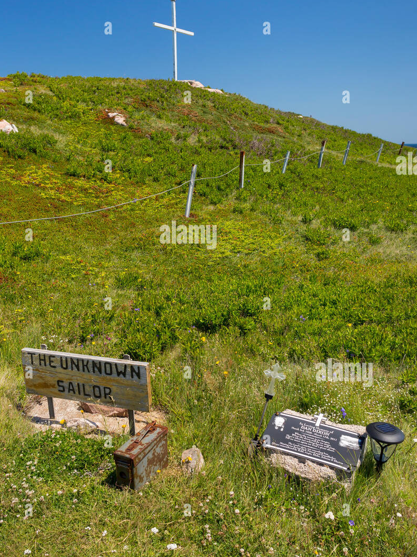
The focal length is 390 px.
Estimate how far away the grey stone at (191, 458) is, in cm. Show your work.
Opposite edges: (186, 449), (198, 472)
True size: about 26.6 cm
Size in the image = sqrt((198 - 186)^2 + (472 - 449)^2) = 26 px
Distance from the camera = focal length * true size / size in the image = 390 * 26.6 / 26 = 399.0 cm
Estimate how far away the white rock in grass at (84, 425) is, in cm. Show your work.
Opposite edges: (69, 421), (97, 430)
True size: about 35.4 cm
Size in the image = sqrt((97 - 69)^2 + (430 - 421)^2) = 29 px
Distance from the camera = focal length * true size / size in the image = 390 * 35.4 / 29 = 476.1 cm
